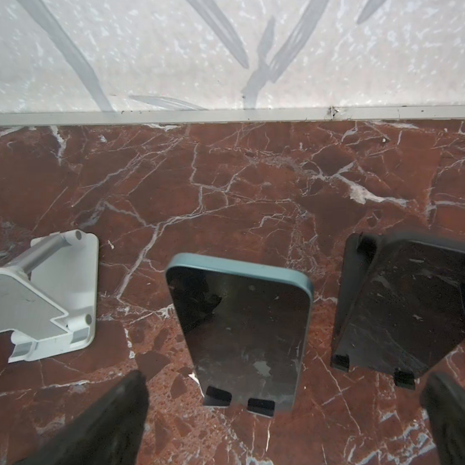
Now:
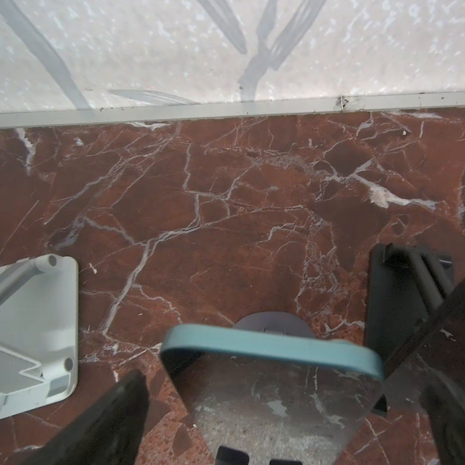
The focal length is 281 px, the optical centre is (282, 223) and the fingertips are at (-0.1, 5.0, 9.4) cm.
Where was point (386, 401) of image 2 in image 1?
[349, 360]
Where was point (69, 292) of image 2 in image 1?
[90, 262]
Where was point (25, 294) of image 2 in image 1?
[55, 261]
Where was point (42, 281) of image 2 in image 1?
[69, 252]
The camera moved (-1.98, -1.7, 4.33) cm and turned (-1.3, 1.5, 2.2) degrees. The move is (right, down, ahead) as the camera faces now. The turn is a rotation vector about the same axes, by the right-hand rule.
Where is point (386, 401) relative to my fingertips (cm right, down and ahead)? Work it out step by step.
Same point in image 1: (349, 360)
Lens distortion: small
Without the rotation = (349, 360) rotated by (1.3, -1.5, -2.2) degrees = (346, 349)
Disparity in y = 349 − 401 = -52 px
Pixels from centre = 349 − 223 = 126 px
Depth = (focal length × move down − pixels from centre × move ahead) / disparity = (281 × (-1.7) − 126 × 4.33) / (-52) = (-477.7 − 545.58) / (-52) = -1023.28 / (-52) = 19.7 cm
Right of the camera ≈ 7.3 cm
Down from the camera ≈ 11.7 cm
From the fingertips = (right, down, depth) − fingertips = (7.3, 11.7, 19.7) − (-0.1, 5.0, 9.4) = (7.4, 6.7, 10.3) cm
Would closing now pinch that exact spot? no
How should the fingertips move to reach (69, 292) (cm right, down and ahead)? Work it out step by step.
Same point in image 1: (90, 262)
Lens distortion: small
Without the rotation = (90, 262) rotated by (1.3, -1.5, -2.2) degrees = (81, 264)
Disparity in y = 264 − 292 = -28 px
Pixels from centre = 264 − 223 = 41 px
Depth = (focal length × move down − pixels from centre × move ahead) / disparity = (281 × (-1.7) − 41 × 4.33) / (-28) = (-477.7 − 177.53) / (-28) = -655.23 / (-28) = 23.4 cm
Right of the camera ≈ -17.7 cm
Down from the camera ≈ 5.3 cm
From the fingertips = (right, down, depth) − fingertips = (-17.7, 5.3, 23.4) − (-0.1, 5.0, 9.4) = (-17.6, 0.3, 14.0) cm
Would closing now pinch that exact spot? no
